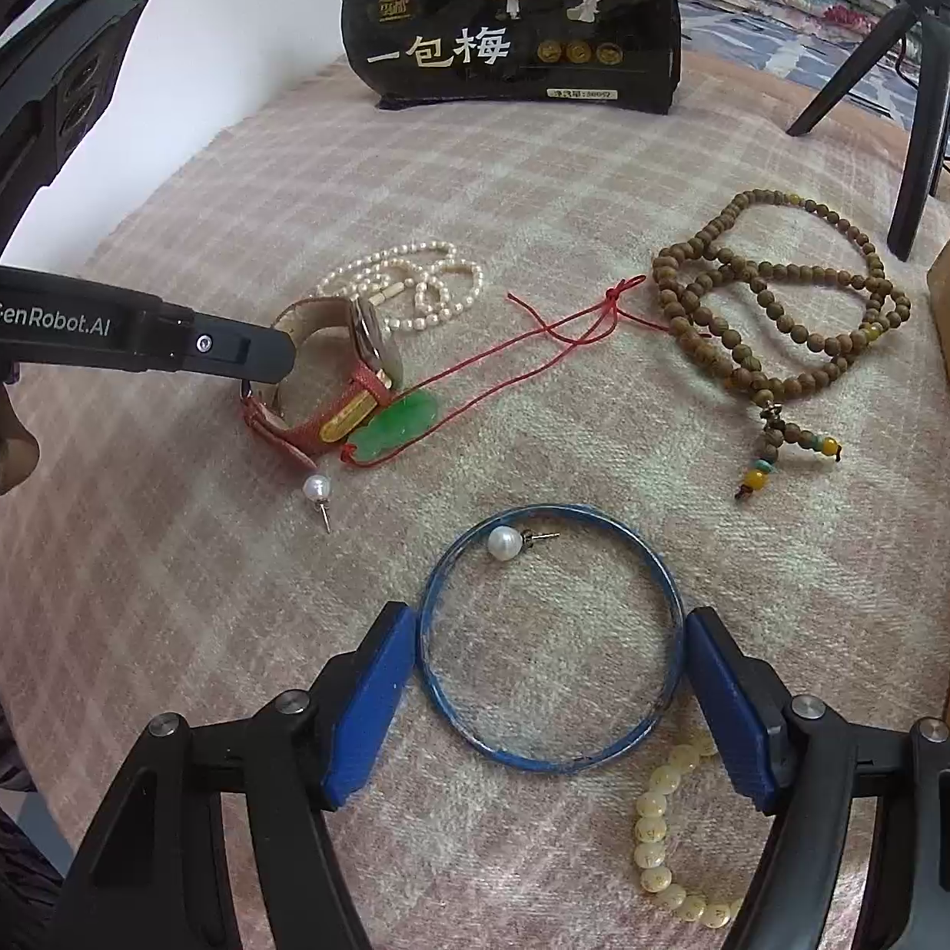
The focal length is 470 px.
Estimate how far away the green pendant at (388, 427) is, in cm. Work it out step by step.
True size ~ 3.0 cm
Edge pixels: (353, 446), (437, 402)
Apparent size = sqrt((437 - 353)**2 + (446 - 402)**2) = 95 px
Depth = focal length * true size / apparent size = 470 * 3.0 / 95 = 14.8 cm
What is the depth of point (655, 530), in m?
0.124
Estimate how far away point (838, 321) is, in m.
0.151
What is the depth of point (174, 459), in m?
0.149
